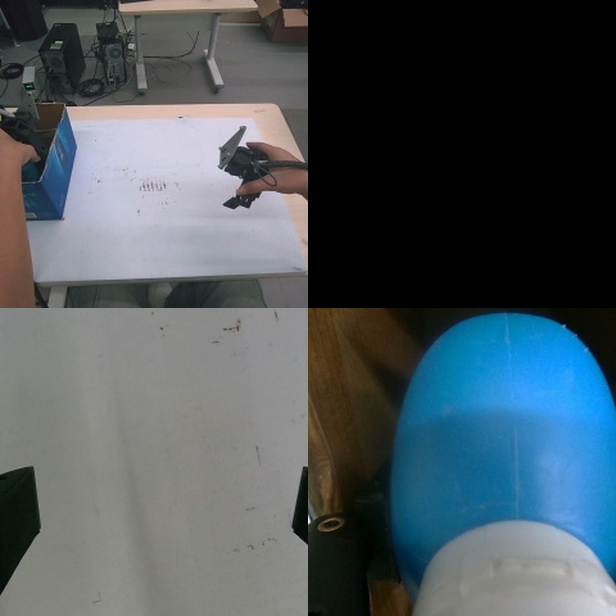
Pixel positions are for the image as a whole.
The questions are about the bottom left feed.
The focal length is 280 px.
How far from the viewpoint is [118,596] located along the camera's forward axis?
196 mm

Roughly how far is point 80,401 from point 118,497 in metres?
0.074

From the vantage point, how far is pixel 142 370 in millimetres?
203

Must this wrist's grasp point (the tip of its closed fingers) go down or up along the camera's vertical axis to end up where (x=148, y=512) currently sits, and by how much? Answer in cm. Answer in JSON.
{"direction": "down", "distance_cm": 3.0}

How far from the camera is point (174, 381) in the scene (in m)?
0.204

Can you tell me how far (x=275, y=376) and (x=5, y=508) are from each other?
8.04 inches

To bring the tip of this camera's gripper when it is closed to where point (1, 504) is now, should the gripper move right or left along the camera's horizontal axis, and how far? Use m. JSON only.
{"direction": "left", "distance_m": 0.043}

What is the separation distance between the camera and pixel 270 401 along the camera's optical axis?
0.689 feet

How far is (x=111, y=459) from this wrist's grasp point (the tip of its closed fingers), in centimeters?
9.3

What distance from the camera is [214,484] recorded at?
8.04 inches

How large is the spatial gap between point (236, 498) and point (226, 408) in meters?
0.066

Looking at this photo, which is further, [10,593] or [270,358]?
[270,358]

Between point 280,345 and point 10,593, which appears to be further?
point 280,345

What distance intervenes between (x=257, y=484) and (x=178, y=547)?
0.239ft

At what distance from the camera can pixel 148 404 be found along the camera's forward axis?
0.202 metres

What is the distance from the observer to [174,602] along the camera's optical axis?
199 millimetres

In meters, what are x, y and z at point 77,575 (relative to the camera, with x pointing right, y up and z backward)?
(-0.054, -0.080, -0.194)

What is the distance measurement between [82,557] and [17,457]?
8.5 centimetres

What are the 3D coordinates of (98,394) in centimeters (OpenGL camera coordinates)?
(-4.0, 4.9, -19.9)

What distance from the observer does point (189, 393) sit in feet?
0.672

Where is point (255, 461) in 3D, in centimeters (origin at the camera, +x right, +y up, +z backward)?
(7.4, 0.0, -20.7)

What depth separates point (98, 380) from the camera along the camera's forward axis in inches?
7.86

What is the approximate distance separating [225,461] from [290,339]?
0.105m

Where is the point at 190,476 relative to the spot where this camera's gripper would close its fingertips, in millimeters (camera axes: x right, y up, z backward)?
(23, -4, -90)
